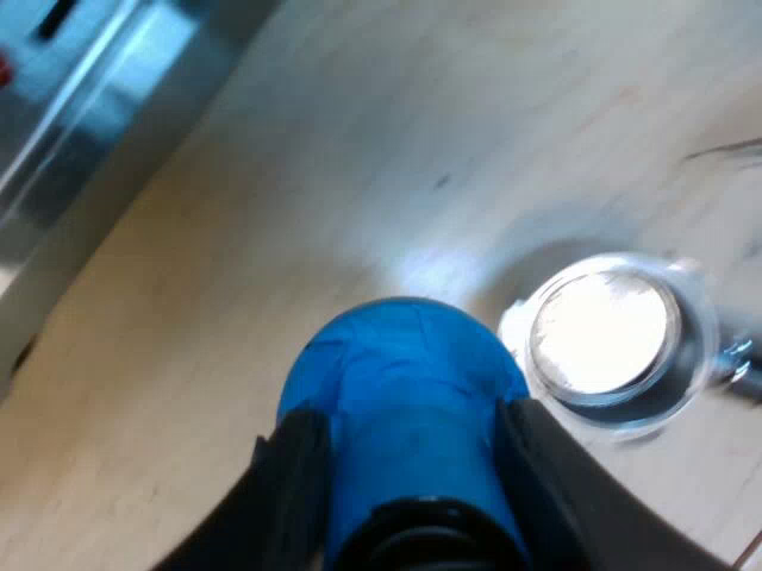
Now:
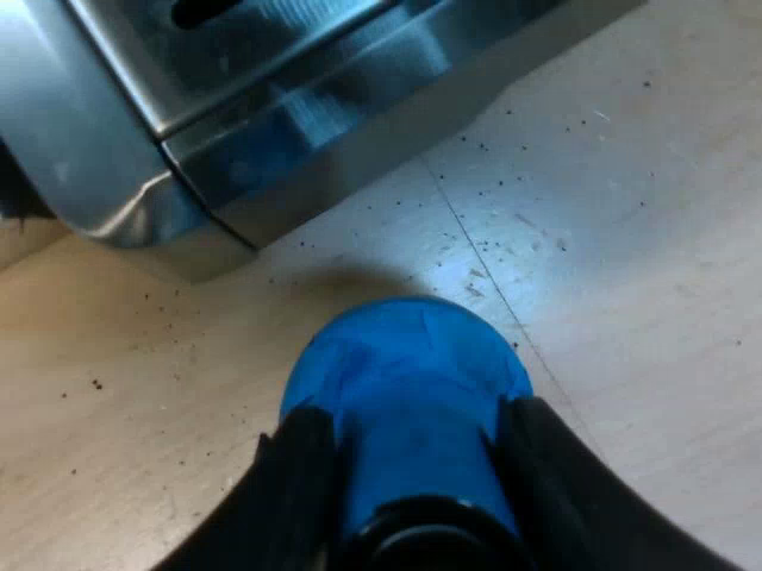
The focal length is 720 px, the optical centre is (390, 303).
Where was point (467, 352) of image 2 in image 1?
moved
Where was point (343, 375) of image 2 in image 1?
moved
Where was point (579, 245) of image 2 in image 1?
[158, 425]
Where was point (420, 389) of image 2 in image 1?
moved
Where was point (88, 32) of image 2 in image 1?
out of view
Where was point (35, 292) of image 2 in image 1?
out of view
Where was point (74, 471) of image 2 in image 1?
out of view
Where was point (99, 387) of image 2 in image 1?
out of view
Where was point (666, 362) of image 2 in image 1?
hidden
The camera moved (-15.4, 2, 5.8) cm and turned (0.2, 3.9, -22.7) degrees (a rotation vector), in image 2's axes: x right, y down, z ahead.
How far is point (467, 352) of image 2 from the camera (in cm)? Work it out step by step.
Same point in image 1: it moved, so can't triangulate
Estimated depth ≈ 12.8 cm
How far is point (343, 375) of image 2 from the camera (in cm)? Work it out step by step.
Same point in image 1: it moved, so can't triangulate
Estimated depth ≈ 12.6 cm
